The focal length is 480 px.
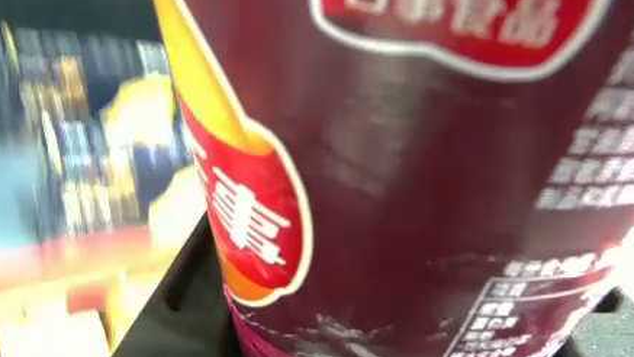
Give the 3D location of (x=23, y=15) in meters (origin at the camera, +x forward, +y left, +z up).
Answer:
(0.534, 0.319, 0.178)

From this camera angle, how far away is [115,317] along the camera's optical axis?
659 millimetres

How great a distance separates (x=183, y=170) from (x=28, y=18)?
28.4 cm

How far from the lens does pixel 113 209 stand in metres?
0.41

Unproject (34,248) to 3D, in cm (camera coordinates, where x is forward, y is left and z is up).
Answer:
(39.3, 22.7, -5.7)

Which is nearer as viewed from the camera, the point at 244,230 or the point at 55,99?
the point at 244,230

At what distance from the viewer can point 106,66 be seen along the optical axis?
1.589 feet

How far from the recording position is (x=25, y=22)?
53.9 centimetres

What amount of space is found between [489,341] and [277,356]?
0.03 metres

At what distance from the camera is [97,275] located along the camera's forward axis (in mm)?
425

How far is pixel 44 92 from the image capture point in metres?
0.46

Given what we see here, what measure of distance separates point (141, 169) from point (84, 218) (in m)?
0.06

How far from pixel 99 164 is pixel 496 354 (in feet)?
1.23

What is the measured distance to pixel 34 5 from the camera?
53.3 cm

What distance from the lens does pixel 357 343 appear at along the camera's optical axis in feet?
0.21

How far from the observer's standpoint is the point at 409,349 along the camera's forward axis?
0.06m

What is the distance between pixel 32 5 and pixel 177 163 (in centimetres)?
28.0

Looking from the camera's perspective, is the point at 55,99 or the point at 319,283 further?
the point at 55,99

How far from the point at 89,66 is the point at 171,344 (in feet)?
1.51

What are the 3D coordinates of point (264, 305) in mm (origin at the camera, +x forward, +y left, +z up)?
(67, 7, -18)

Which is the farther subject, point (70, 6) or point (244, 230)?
point (70, 6)
